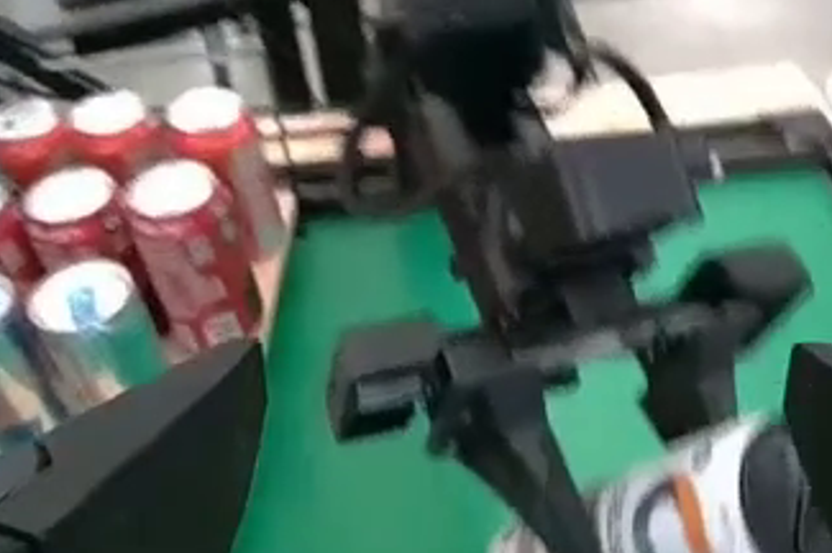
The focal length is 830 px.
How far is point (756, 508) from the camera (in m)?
0.208
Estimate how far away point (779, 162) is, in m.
0.752
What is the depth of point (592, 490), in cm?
28.1
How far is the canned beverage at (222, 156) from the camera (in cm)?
61.4
